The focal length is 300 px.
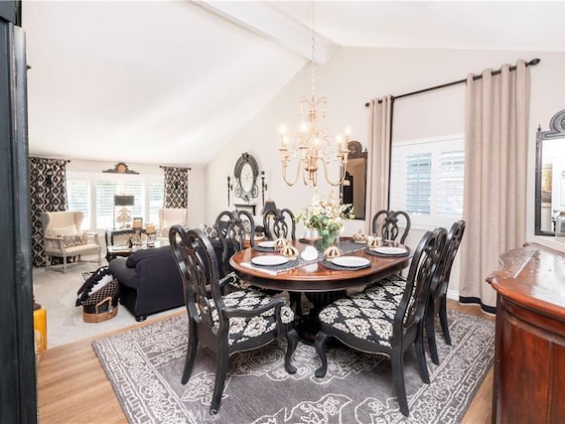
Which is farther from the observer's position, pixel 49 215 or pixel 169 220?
pixel 169 220

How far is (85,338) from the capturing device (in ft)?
8.93

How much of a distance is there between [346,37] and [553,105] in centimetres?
250

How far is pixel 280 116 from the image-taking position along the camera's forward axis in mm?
5805

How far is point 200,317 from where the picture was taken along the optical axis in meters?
1.92

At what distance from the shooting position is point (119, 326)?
298cm

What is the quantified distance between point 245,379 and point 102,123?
187 inches

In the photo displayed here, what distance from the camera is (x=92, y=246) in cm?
566

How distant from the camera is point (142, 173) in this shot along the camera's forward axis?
7.14 metres

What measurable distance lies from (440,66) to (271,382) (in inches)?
156

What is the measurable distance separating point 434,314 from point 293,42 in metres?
3.78

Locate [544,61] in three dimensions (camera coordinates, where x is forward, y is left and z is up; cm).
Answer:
(296, -259, 149)

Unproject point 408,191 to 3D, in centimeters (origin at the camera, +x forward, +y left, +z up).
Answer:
(412, -174, 29)

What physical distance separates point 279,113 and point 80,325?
15.0 feet

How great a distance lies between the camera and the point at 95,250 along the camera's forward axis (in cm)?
572

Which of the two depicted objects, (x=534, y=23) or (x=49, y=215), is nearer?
(x=534, y=23)

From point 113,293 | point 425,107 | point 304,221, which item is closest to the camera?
point 304,221

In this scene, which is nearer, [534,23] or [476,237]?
[534,23]

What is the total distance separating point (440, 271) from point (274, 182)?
13.6ft

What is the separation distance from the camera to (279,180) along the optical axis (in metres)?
5.82

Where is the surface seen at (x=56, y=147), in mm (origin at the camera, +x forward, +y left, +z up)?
(5449, 4081, 1165)

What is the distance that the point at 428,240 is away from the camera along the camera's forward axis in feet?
5.26

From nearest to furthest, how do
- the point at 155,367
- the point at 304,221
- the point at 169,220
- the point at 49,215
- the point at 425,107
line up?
the point at 155,367
the point at 304,221
the point at 425,107
the point at 49,215
the point at 169,220
